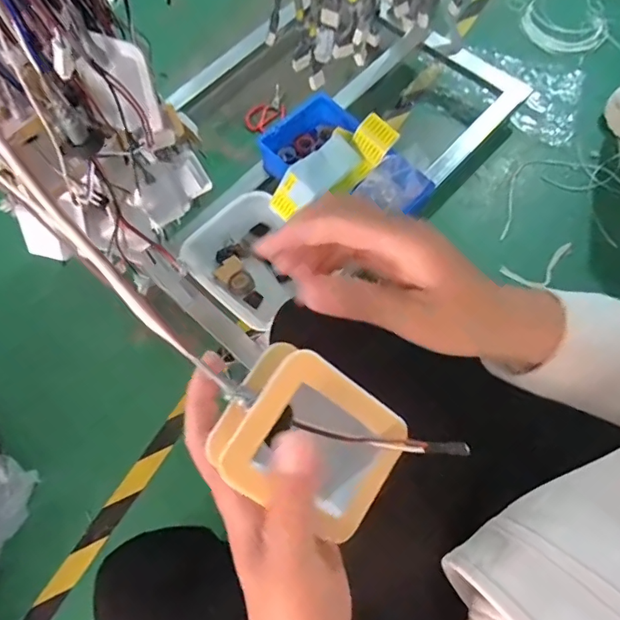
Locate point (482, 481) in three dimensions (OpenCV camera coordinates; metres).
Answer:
(0.133, 0.132, 0.392)

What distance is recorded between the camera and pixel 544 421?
36.7 cm

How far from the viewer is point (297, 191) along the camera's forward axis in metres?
1.042

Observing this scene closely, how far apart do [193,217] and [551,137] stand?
0.921 metres

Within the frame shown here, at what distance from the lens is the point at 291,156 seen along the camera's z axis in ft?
3.797

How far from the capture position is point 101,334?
117.1 centimetres

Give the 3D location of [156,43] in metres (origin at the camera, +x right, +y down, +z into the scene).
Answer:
(-0.383, -0.665, 1.267)

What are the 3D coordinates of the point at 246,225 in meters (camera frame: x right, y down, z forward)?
(-0.146, -0.194, 1.167)

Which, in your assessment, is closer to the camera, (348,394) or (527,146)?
(348,394)

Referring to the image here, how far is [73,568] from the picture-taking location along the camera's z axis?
1.008m

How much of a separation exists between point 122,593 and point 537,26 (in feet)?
5.653

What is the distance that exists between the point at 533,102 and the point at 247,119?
0.757 meters

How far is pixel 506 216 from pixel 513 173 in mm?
108

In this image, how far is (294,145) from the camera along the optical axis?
1.162 m

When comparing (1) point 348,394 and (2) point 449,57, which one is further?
(2) point 449,57

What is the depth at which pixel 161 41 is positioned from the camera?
4.139 ft

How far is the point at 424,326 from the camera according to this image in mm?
262

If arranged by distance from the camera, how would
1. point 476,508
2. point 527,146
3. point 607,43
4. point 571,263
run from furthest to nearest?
point 607,43, point 527,146, point 571,263, point 476,508

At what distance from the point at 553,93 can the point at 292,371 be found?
4.742 feet

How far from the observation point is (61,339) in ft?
3.729

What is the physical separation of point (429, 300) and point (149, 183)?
17.37 inches

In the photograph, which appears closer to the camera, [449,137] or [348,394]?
[348,394]

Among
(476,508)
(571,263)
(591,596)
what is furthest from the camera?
(571,263)
